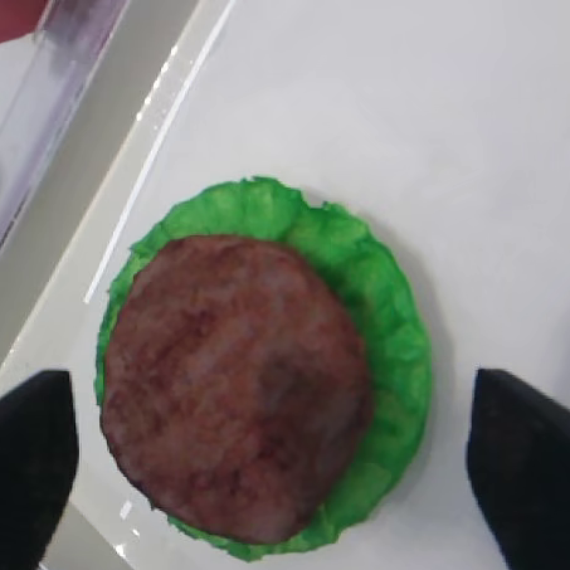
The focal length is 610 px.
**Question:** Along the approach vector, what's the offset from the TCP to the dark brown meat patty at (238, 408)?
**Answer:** 0.041m

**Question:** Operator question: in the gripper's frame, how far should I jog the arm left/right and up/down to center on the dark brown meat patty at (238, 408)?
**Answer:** left by 0.009m; down by 0.027m

